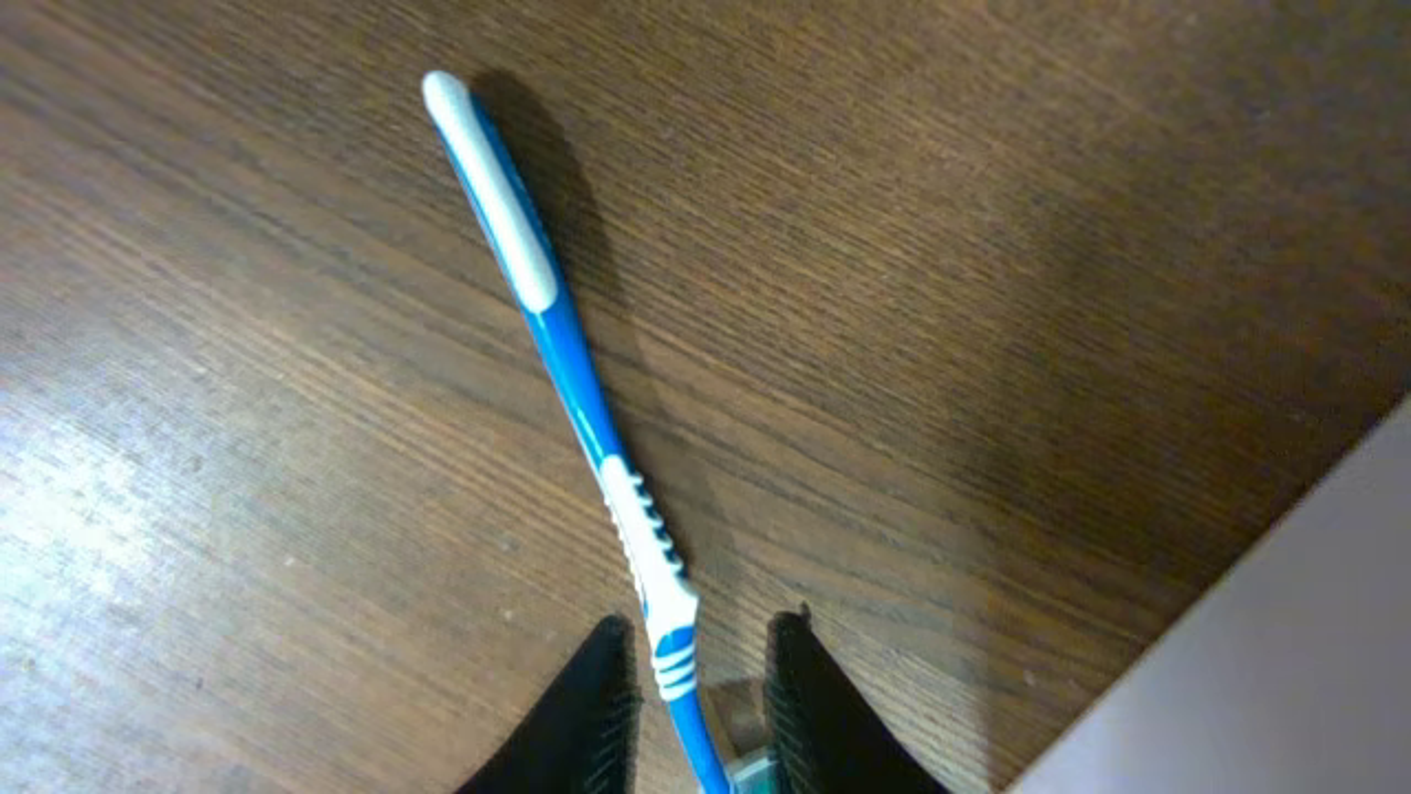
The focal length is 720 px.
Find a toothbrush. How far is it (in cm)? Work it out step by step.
Position in the image: (477, 153)
Edge pixels: (453, 77), (695, 686)
Size in pixels = √((695 - 453)² + (686 - 77)²) = 655 px
True size ≈ 13.0 cm
Depth = focal length · true size / size in pixels = 720 · 13.0 / 655 = 14.3 cm
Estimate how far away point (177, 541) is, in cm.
15.9
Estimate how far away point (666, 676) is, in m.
0.146
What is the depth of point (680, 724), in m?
0.148
